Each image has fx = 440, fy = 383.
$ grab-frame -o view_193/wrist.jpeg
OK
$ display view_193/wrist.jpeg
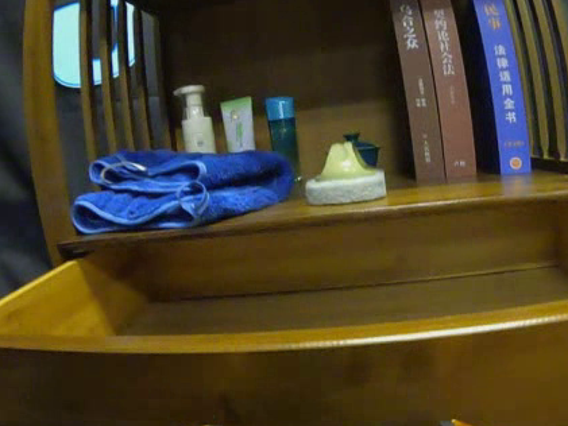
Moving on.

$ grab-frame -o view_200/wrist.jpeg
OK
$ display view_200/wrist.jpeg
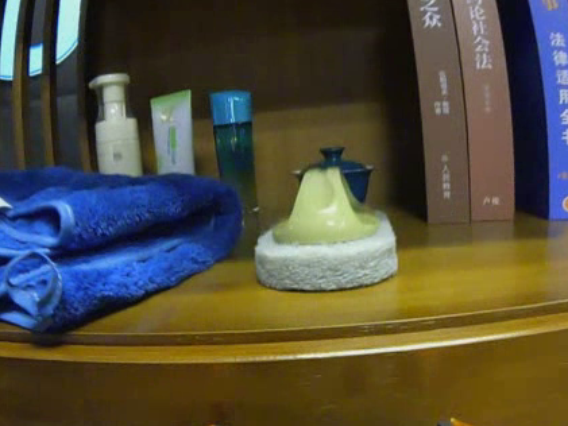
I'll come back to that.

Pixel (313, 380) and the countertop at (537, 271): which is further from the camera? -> The countertop at (537, 271).
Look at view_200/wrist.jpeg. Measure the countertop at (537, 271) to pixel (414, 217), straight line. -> 18.2 centimeters.
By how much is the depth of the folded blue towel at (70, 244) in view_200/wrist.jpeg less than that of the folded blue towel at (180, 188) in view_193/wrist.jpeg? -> 19.1 centimeters.
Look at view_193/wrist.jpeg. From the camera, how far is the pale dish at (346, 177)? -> 38.6 centimeters.
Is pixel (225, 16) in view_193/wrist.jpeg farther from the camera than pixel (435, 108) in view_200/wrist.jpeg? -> Yes.
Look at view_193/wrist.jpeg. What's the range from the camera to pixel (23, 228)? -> 108.6 centimeters.
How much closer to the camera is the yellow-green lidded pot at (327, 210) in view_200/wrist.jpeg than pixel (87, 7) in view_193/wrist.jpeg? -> 24.5 centimeters.
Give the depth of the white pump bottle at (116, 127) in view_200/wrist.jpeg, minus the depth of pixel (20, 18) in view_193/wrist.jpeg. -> -59.6 centimeters.
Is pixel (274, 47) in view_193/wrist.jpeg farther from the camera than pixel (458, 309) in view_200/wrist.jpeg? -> Yes.
